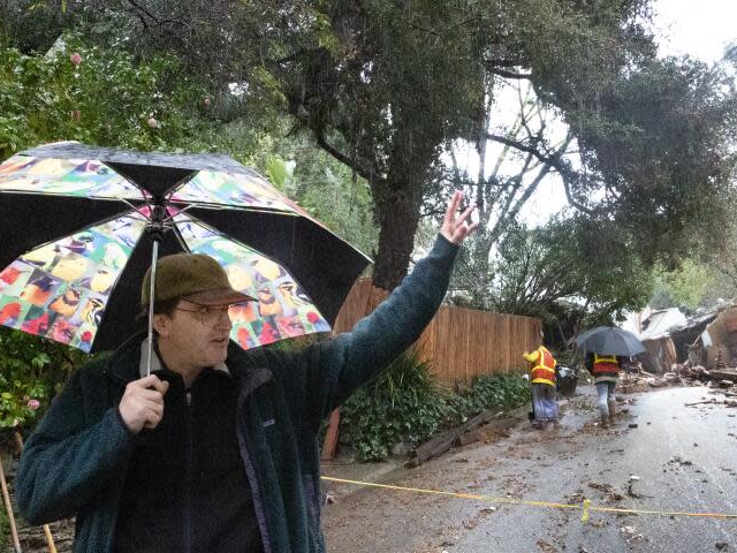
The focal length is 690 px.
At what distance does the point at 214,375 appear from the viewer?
6.71 ft

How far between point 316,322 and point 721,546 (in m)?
5.36

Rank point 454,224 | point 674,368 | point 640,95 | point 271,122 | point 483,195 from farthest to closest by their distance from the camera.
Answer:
point 674,368, point 483,195, point 640,95, point 271,122, point 454,224

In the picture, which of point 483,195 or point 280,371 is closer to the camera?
point 280,371

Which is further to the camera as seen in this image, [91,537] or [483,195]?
[483,195]

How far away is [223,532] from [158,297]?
0.70 meters

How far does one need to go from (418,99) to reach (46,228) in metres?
8.37

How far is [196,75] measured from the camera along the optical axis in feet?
28.4

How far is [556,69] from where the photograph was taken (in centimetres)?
1053

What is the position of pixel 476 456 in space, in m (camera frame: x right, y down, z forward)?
(1.75, 2.94, 11.28)

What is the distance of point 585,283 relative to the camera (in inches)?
828

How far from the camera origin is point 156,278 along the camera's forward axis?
82.0 inches

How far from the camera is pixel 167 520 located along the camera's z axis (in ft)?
6.15

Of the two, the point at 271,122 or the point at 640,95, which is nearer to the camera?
the point at 271,122

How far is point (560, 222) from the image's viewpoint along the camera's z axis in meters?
18.5

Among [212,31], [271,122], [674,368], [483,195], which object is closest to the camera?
[212,31]

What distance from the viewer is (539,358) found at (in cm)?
1389

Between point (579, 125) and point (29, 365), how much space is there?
9868mm

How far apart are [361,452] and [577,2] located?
8.16 m

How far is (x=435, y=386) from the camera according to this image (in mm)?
12716

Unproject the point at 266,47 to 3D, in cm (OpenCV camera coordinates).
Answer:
(-134, -299, 904)

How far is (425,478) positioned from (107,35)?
23.8 feet

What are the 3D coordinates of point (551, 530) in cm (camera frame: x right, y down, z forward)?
(183, 255, 696)
